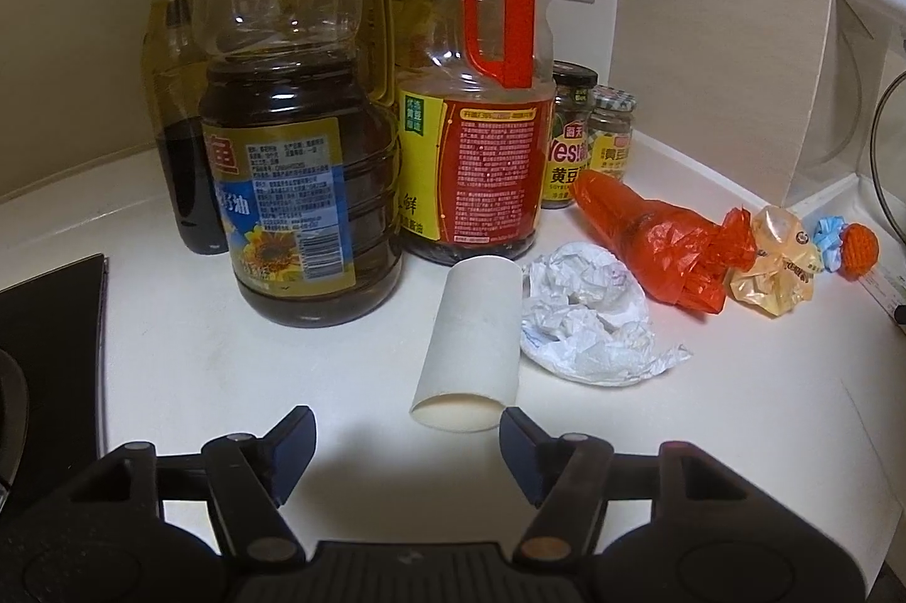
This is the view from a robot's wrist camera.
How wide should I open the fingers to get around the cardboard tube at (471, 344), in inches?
1.9 in

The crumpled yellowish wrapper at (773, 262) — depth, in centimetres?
27.2 cm

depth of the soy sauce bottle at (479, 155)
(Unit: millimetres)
270 mm

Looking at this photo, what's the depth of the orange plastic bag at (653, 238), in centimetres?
28.3 cm

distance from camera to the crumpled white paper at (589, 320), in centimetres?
23.7 cm

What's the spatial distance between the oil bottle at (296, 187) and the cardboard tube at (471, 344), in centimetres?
11.5 cm

